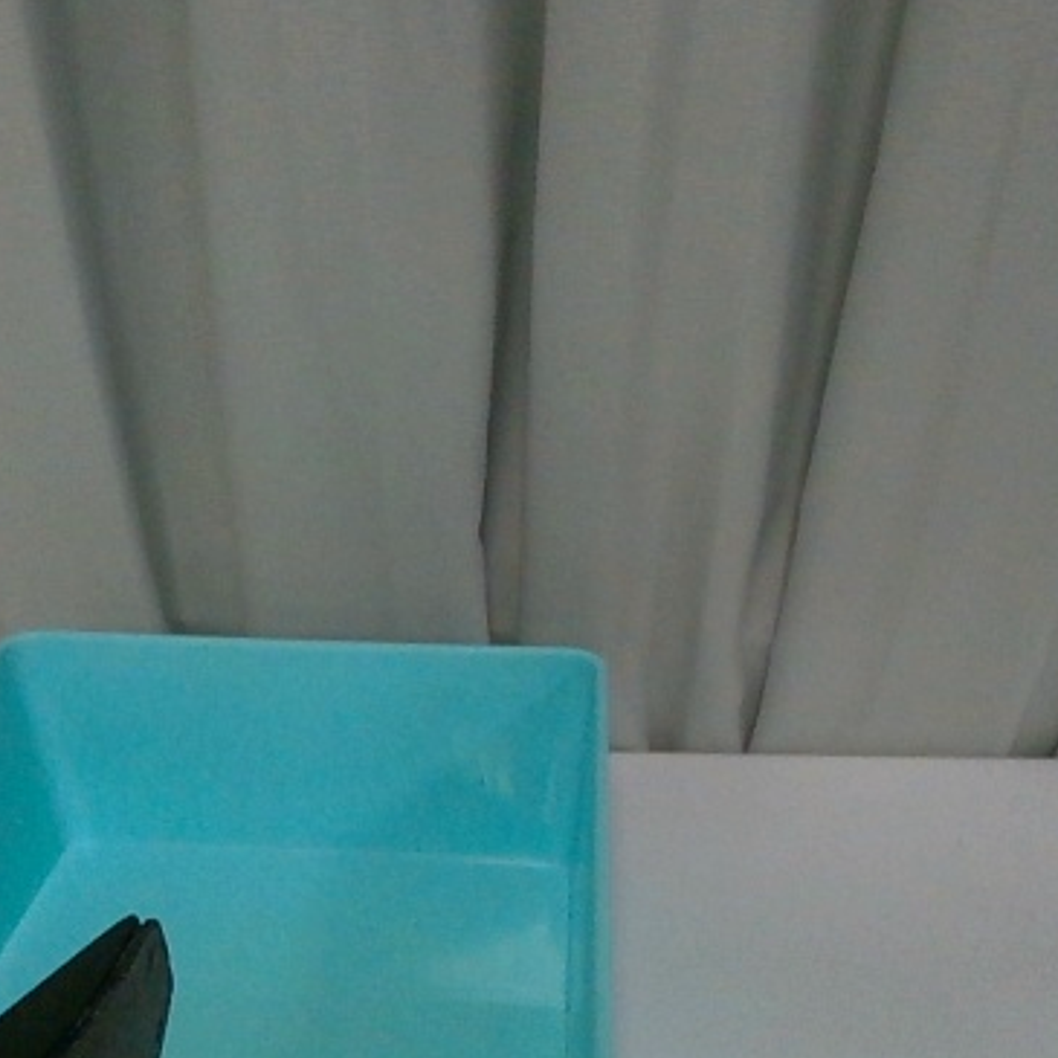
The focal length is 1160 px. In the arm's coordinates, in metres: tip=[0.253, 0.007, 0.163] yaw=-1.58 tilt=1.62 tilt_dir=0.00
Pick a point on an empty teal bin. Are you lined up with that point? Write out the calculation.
Empty teal bin: pixel (282, 653)
Where the gripper would land if lowered straight down: below the picture
Offset right in the picture ≈ -0.096 m
Offset up in the picture ≈ 0.328 m
Picture right, in the arm's axes = (cos(yaw), sin(yaw)) = (cos(-1.58), sin(-1.58)) = (-0.009, -1.000)
Picture up, in the arm's axes = (-sin(yaw), cos(yaw)) = (1.000, -0.009)
Move = offset right × picture right + offset up × picture up = -0.096 × (-0.009, -1.000) + 0.328 × (1.000, -0.009) = (0.329, 0.093) m
Target = tip + move = (0.253, 0.007) + (0.329, 0.093) = (0.582, 0.100) m
Length of the move = √(0.329² + 0.093²) = 0.342 m
Lined up (within 0.02 m)? 0.342 ≥ 0.02, so no
